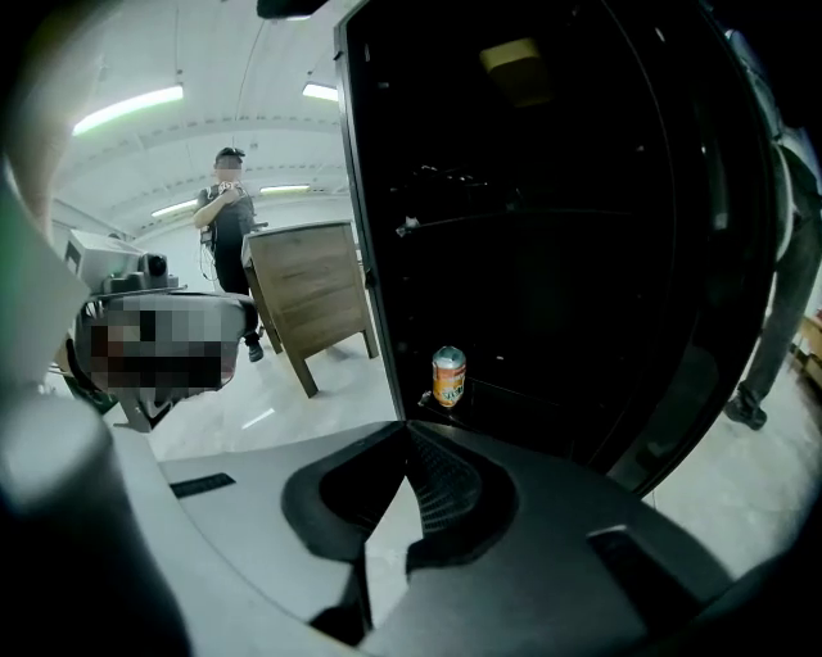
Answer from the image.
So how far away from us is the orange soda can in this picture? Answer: Approx. 36.9 cm.
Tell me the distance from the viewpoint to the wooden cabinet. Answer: Approx. 81.5 cm.
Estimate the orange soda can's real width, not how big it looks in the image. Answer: Approx. 6.5 cm.
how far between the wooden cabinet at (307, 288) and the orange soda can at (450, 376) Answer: Approx. 75.5 cm.
